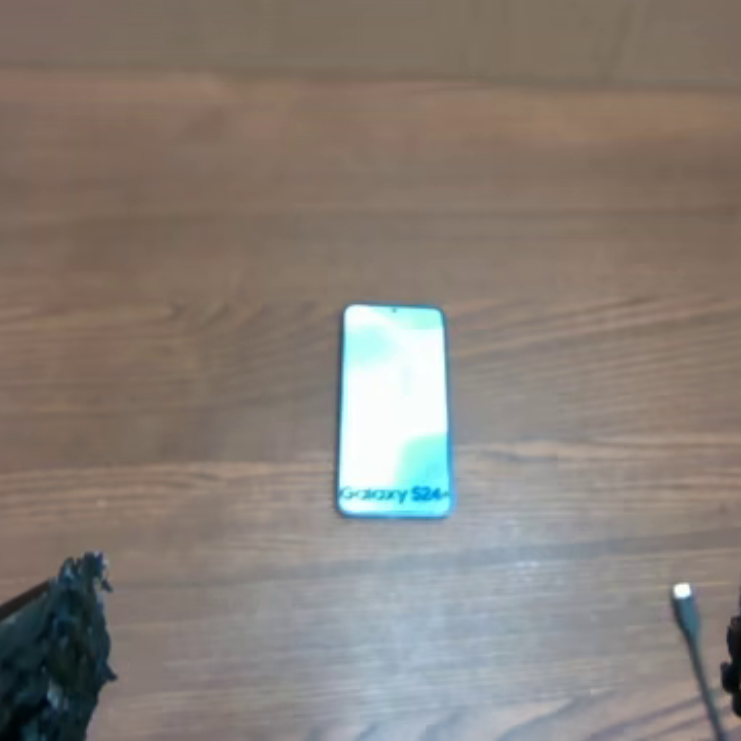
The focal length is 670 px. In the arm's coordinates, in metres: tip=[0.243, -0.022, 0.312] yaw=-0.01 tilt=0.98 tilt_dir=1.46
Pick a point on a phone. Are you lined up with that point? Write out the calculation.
Phone: at (396, 455)
Where the gripper would land if it went straight down: (338, 711)
Offset right in the image ≈ 0.026 m
Offset up in the image ≈ 0.151 m
Image right, in the arm's axes = (cos(yaw), sin(yaw)) = (cos(-0.01), sin(-0.01)) = (1.000, -0.010)
Image up, in the arm's axes = (-sin(yaw), cos(yaw)) = (0.010, 1.000)
Move = offset right × image right + offset up × image up = 0.026 × (1.000, -0.010) + 0.151 × (0.010, 1.000) = (0.028, 0.151) m
Target = tip + move = (0.243, -0.022) + (0.028, 0.151) = (0.271, 0.129) m
Length of the move = √(0.028² + 0.151²) = 0.154 m
Lined up (within 0.02 m)? 0.154 ≥ 0.02, so no
